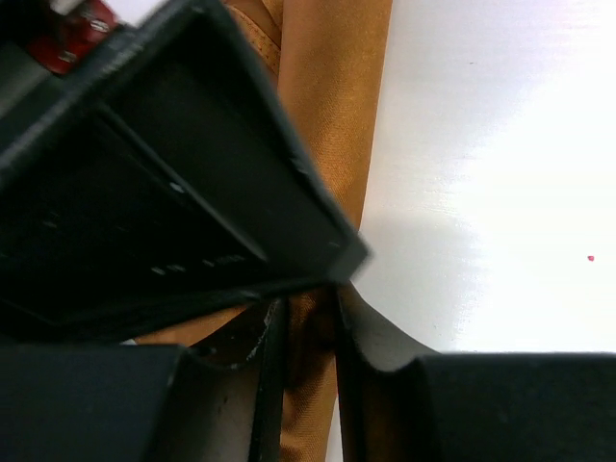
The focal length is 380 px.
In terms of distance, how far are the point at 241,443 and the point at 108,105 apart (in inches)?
2.46

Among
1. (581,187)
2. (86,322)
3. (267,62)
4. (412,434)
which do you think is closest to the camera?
(412,434)

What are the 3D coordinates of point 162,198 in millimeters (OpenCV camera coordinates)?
(-28, -6, 70)

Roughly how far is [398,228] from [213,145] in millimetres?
92

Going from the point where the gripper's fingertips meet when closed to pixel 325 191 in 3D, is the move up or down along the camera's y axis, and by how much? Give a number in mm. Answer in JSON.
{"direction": "up", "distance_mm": 28}

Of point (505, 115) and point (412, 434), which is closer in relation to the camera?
point (412, 434)

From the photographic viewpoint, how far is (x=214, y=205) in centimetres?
7.6

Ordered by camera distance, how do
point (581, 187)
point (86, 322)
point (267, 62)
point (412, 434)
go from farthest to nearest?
point (267, 62)
point (581, 187)
point (86, 322)
point (412, 434)

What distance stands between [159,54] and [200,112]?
1.1cm

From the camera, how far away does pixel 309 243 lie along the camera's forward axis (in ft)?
0.303

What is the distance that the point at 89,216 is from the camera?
65 millimetres

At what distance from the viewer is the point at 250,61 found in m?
0.065

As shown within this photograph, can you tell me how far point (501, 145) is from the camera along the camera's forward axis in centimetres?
13.4

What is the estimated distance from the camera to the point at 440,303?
14.2cm

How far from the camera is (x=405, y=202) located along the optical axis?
0.145 metres

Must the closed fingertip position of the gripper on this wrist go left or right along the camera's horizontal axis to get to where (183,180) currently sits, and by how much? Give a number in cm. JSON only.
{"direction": "left", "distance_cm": 2.3}

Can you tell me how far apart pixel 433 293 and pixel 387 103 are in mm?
75

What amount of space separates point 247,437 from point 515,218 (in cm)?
11.4

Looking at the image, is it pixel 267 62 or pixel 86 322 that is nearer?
pixel 86 322

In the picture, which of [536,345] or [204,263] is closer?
[204,263]

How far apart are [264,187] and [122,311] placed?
37 millimetres

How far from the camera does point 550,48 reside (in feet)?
0.419

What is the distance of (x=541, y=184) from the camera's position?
130 millimetres

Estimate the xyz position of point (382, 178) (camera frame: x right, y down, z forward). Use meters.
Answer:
(0.027, -0.021, 0.148)

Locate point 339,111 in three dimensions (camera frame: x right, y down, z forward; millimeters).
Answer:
(9, -42, 130)

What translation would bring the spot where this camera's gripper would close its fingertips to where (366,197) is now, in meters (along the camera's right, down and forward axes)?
(0.023, -0.032, 0.001)

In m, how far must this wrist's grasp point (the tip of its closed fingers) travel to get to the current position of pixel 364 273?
0.022
